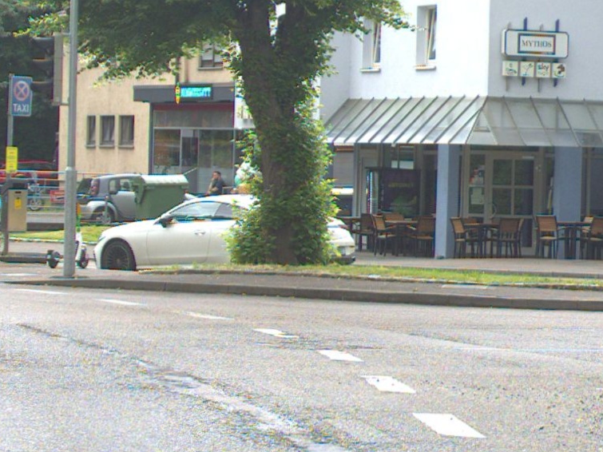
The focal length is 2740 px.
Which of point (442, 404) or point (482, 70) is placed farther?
point (482, 70)

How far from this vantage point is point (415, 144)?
67.0 meters

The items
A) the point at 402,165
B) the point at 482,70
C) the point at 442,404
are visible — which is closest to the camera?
the point at 442,404

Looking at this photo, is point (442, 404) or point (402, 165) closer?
point (442, 404)

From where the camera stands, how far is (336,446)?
14.9 metres

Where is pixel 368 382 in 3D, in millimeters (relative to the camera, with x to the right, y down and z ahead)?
(473, 1091, 19185)

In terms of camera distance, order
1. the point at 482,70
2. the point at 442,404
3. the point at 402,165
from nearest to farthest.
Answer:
the point at 442,404 → the point at 482,70 → the point at 402,165

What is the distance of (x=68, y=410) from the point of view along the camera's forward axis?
54.7ft

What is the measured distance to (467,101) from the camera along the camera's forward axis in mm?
57951

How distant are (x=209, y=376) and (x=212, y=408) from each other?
2658 mm

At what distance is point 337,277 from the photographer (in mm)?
35998

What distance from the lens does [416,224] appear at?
5965cm

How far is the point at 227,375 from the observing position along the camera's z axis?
19.5 metres

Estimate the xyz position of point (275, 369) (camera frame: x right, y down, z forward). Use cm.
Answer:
(-19, 105, 2035)

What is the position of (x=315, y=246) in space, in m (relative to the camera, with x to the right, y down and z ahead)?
(0.20, 0.28, 38.83)

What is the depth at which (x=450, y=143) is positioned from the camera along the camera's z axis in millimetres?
63334

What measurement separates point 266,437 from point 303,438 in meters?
0.32

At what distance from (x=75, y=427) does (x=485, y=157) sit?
4609 cm

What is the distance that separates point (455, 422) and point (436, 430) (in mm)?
555

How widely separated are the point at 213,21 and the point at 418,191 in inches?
993

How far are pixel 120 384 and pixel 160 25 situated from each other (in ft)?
67.1

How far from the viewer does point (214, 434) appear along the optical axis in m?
15.3
